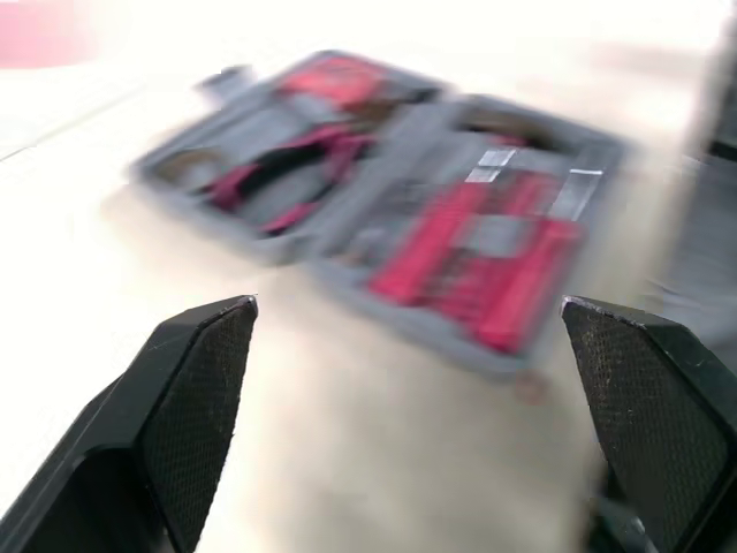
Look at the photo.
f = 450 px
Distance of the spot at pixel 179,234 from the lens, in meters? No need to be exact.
0.25 m.
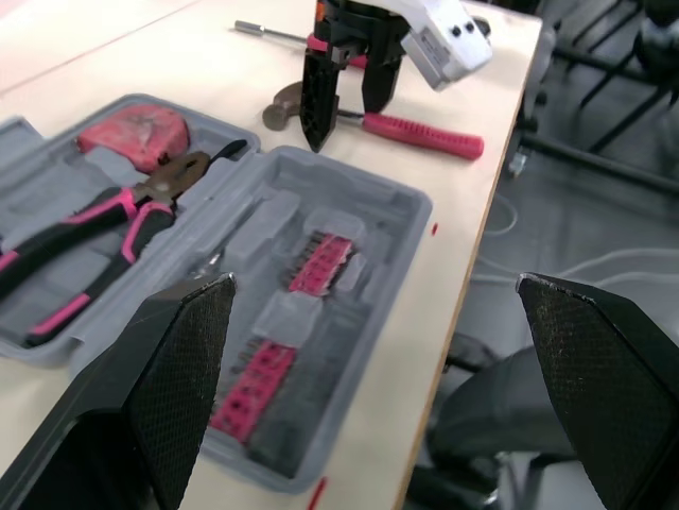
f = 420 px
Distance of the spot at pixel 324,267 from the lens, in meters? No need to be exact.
0.24 m.
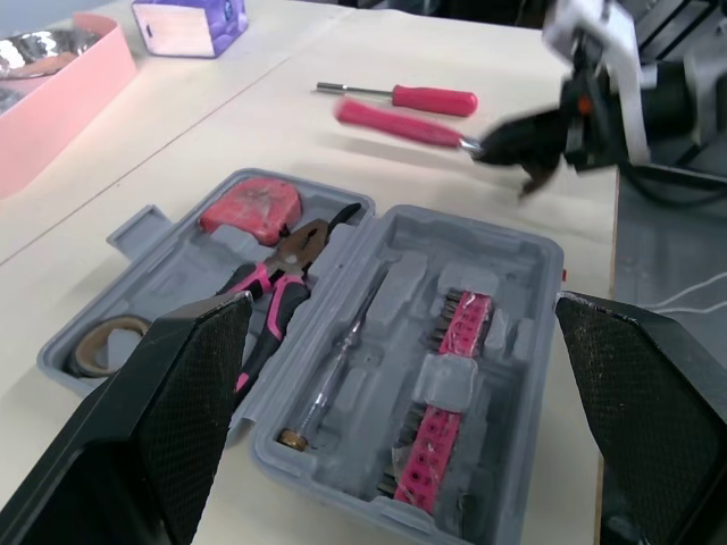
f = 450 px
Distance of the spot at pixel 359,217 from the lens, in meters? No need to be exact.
0.32 m.
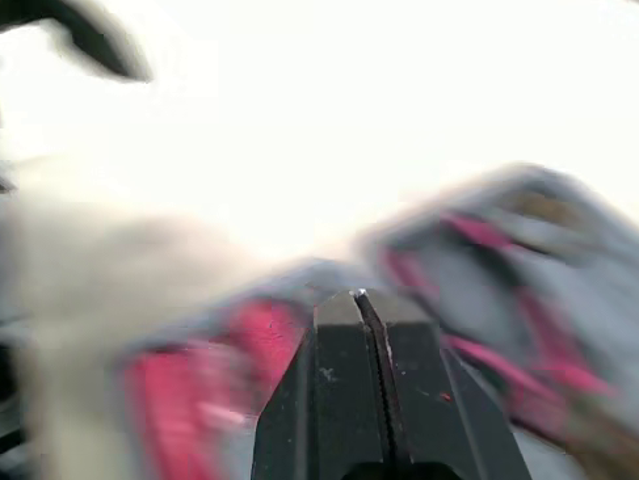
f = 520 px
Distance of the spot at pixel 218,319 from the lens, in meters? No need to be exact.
0.23 m.
